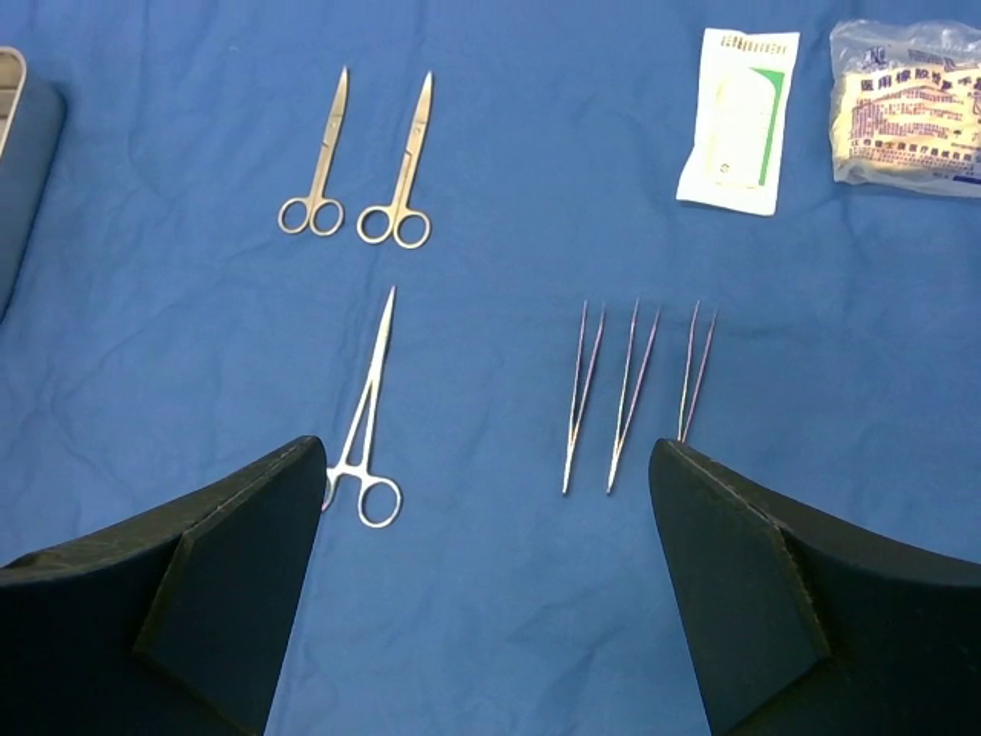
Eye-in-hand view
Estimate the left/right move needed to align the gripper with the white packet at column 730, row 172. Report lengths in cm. 16 to the right
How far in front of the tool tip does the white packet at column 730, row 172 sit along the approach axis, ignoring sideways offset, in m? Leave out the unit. 0.26
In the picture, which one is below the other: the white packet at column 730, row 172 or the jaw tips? the jaw tips
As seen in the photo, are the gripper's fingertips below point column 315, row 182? yes
